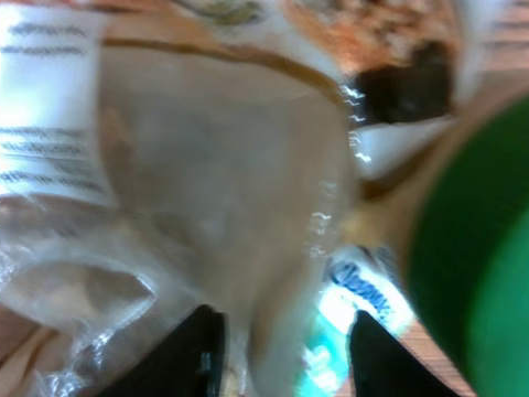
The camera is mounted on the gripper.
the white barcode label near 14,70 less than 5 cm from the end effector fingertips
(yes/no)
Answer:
No.
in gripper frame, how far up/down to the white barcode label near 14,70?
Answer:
Up: 6.2 cm.
